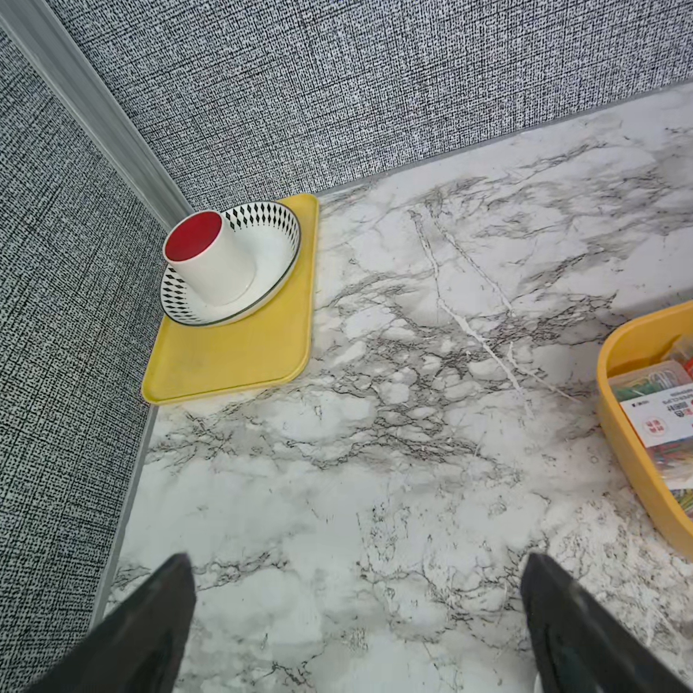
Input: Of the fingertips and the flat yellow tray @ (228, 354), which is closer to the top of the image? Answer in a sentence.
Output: The flat yellow tray @ (228, 354) is closer to the top edge than the fingertips.
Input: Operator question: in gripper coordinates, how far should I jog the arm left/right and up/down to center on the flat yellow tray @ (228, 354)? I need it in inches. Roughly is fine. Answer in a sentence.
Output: To line the gripper up with the flat yellow tray @ (228, 354) in its own frame, it should move 6 inches to the left and 5 inches down.
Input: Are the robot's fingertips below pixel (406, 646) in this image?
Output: No.
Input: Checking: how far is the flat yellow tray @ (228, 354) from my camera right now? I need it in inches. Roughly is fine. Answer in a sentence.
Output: In camera coordinates, the flat yellow tray @ (228, 354) has a depth of 18 inches.
